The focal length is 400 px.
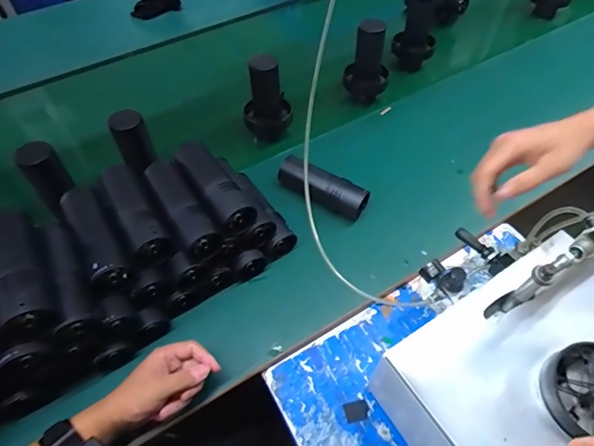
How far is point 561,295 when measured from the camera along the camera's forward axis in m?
0.476

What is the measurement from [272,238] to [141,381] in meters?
0.265

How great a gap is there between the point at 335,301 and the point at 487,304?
221 mm

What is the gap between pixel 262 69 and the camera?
72.8cm

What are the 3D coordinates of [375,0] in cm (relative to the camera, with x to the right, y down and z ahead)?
(26.2, -74.3, 134.9)

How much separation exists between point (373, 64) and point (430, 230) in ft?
1.255

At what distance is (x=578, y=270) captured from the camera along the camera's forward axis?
49.9 cm

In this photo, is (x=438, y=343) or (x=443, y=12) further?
(x=443, y=12)

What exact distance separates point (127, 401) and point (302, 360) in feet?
0.786

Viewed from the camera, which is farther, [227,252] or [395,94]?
[395,94]

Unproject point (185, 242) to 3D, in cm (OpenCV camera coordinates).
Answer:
(-14.5, 2.5, 52.2)

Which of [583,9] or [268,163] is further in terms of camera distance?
[583,9]

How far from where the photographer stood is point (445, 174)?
0.781 m

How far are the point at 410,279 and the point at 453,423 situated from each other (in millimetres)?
272

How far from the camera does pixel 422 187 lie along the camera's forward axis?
2.516 feet

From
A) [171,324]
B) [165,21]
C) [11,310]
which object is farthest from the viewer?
[165,21]

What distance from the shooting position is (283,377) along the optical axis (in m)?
0.583

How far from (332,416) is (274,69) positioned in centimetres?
58.0

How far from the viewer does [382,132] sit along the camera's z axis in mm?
833

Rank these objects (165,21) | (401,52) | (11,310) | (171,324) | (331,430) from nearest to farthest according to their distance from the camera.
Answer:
(11,310)
(331,430)
(171,324)
(401,52)
(165,21)

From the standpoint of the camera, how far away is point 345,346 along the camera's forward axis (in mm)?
609

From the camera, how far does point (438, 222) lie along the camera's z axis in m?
0.720

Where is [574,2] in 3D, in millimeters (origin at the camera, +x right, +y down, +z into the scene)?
(838, -667, 1218)
